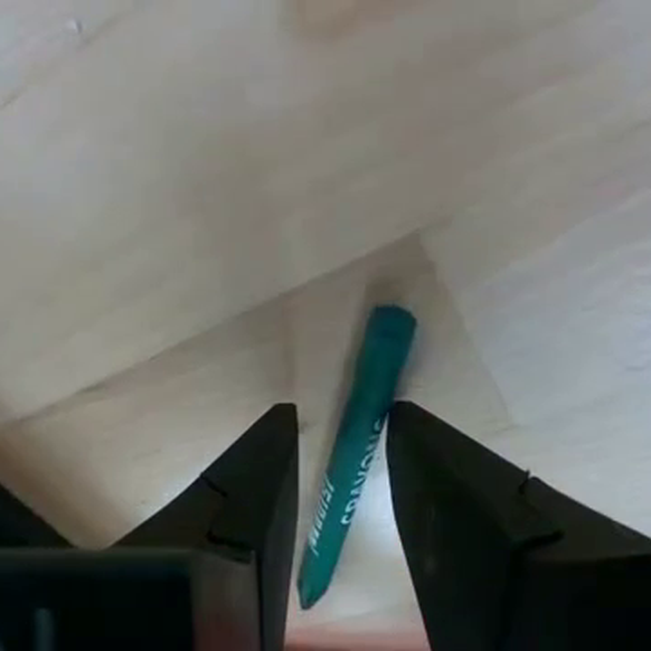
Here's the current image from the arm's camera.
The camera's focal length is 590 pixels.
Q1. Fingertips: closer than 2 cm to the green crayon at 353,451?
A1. yep

